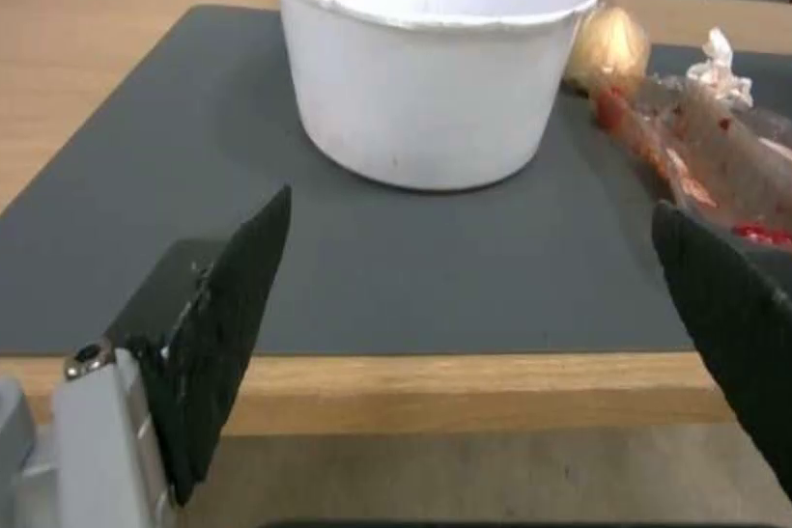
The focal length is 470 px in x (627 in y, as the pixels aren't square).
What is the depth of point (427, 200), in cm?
30.8
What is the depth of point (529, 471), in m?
1.064
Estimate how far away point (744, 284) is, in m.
0.094
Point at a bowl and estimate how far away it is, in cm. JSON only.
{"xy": [430, 50], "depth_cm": 26.3}
